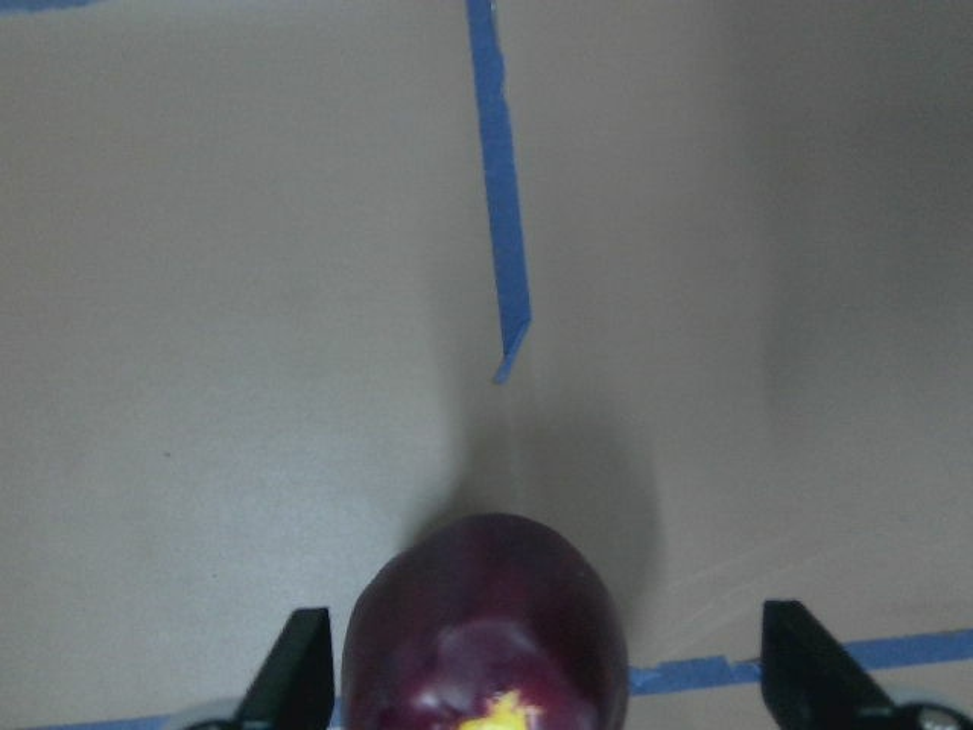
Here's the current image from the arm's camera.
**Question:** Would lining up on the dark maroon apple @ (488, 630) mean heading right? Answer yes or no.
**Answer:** no

